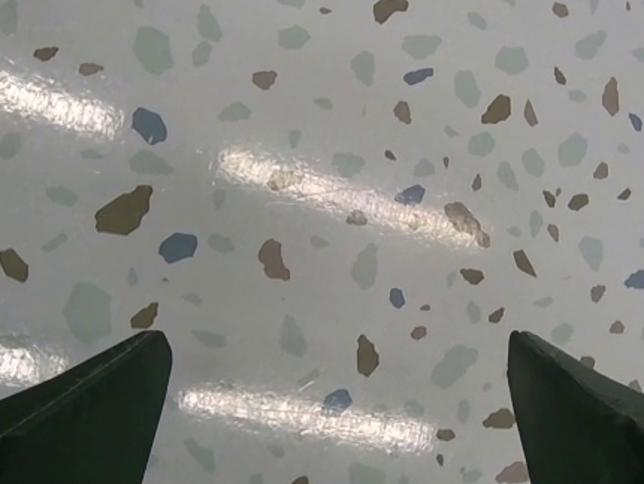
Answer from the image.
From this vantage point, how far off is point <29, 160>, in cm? Approx. 23.4 centimeters.
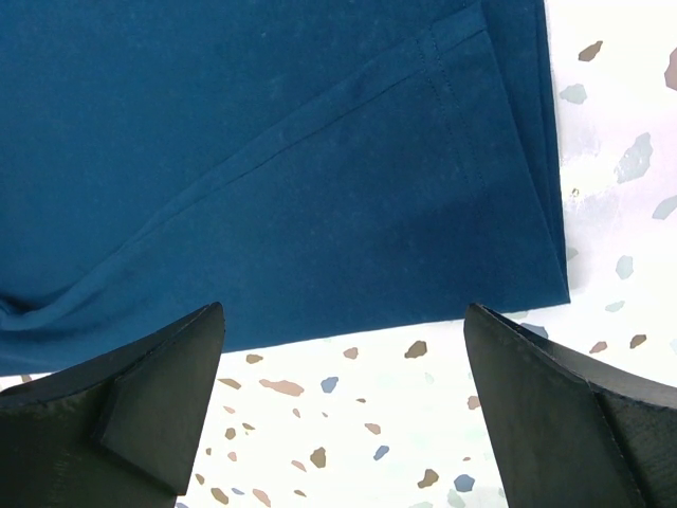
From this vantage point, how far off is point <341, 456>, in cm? Approx. 27.7 centimeters.
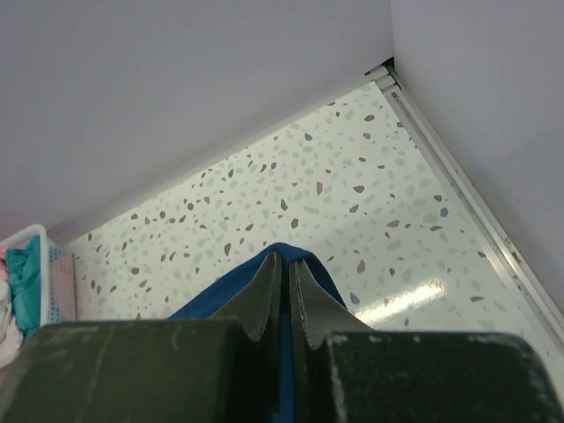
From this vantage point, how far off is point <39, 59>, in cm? Approx. 48.5 centimeters.
